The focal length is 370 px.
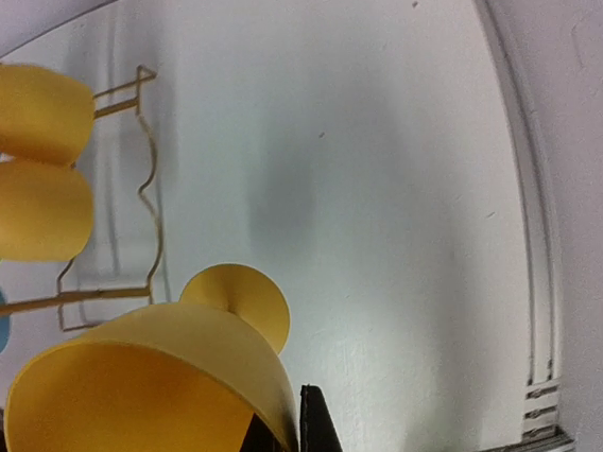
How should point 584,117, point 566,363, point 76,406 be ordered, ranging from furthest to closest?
1. point 566,363
2. point 584,117
3. point 76,406

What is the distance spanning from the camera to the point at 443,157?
1.264ft

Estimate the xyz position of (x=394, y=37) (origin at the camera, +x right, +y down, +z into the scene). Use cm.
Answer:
(11.6, -23.2, 40.1)

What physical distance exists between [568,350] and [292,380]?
1.116 feet

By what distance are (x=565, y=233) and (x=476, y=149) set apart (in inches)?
5.85

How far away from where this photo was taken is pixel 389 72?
0.40 metres

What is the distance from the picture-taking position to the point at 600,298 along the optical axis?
0.29 meters

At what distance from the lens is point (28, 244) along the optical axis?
0.675 ft

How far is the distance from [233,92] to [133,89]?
0.16 m

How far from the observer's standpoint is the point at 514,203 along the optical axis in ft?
1.21

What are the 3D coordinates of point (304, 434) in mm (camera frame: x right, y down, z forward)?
(1, 46, 72)

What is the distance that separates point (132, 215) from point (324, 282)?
259 mm

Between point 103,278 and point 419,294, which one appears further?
point 103,278

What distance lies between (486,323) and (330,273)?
189mm

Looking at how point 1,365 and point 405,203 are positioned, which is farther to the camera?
point 1,365

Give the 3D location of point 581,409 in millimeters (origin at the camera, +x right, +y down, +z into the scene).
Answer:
(330, 216, 305)

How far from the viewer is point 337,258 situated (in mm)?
397

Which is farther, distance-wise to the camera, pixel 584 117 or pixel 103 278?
pixel 103 278

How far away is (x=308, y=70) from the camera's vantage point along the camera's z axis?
41.4cm

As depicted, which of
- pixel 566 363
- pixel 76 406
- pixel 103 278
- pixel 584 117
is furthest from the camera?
pixel 103 278

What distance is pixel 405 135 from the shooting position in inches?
15.46

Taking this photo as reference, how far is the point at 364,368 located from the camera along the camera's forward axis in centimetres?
38.5

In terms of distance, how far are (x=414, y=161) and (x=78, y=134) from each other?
336 millimetres
